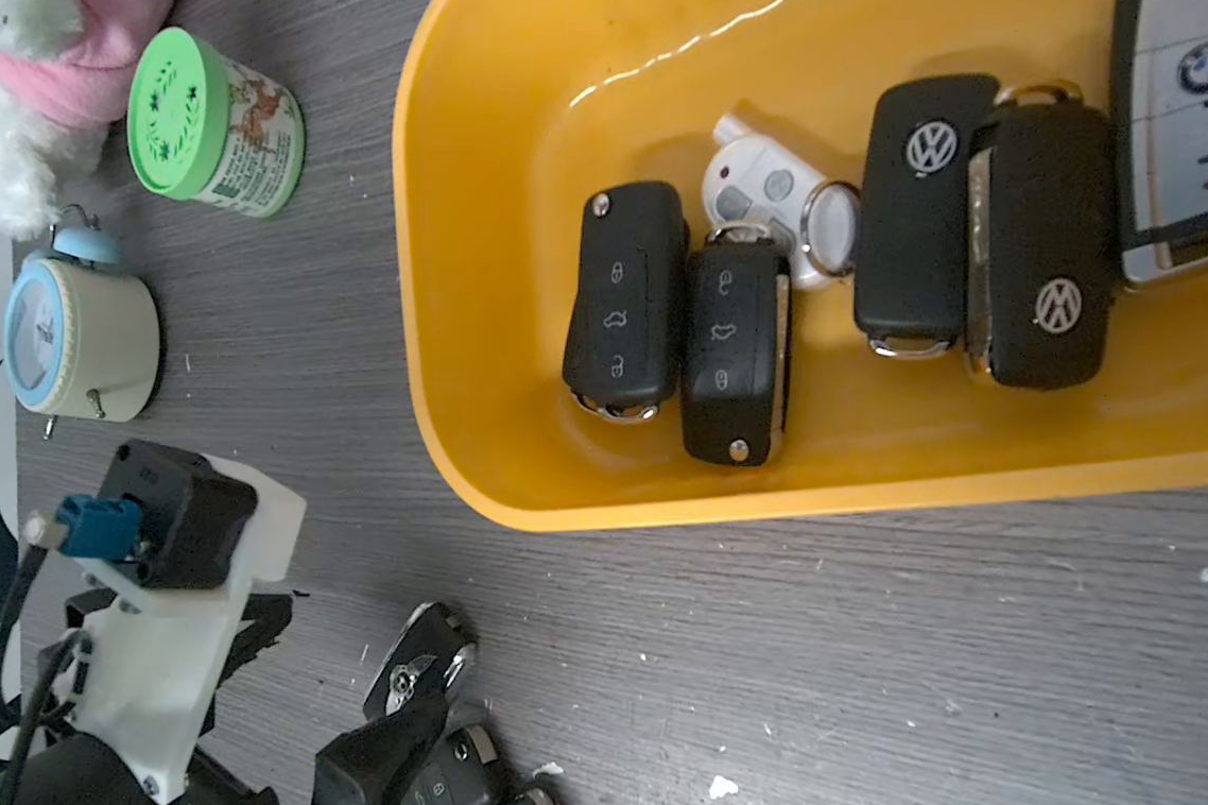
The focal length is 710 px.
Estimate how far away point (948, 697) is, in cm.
21.2
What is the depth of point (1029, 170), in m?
0.171
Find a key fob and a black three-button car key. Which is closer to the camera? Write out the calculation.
Key fob: at (929, 113), depth ≈ 19.1 cm
Black three-button car key: at (738, 321), depth ≈ 21.6 cm
Depths: 19.1 < 21.6
Answer: key fob
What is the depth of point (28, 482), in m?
0.537
